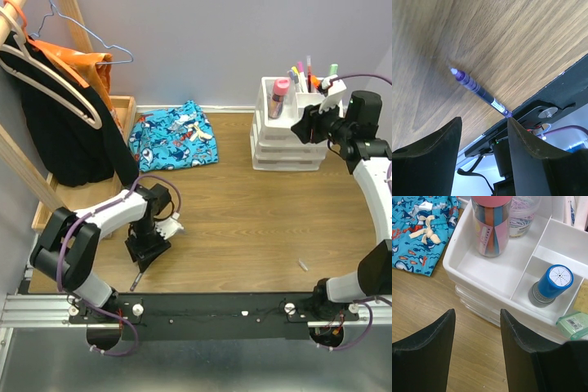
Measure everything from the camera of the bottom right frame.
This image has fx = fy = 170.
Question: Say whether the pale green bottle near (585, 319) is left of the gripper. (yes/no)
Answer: no

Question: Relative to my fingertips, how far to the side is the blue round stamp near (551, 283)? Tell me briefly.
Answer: Probably 2.9 inches to the right.

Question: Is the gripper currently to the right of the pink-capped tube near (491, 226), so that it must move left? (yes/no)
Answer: no

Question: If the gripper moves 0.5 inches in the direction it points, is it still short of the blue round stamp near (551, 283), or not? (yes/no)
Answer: yes

